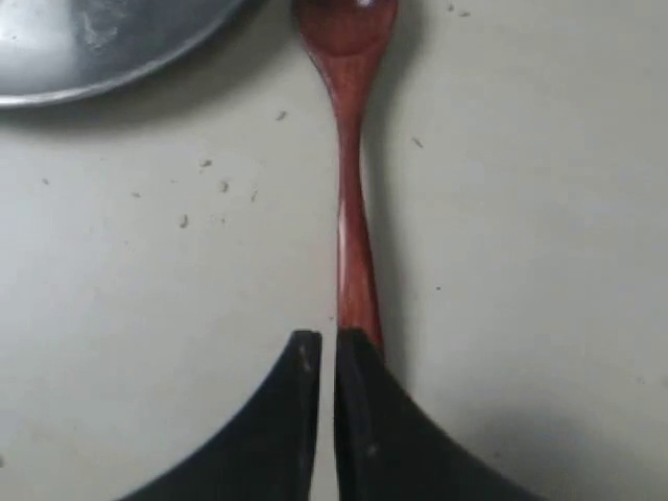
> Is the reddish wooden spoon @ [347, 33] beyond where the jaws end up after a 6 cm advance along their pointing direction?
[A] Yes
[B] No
[A] Yes
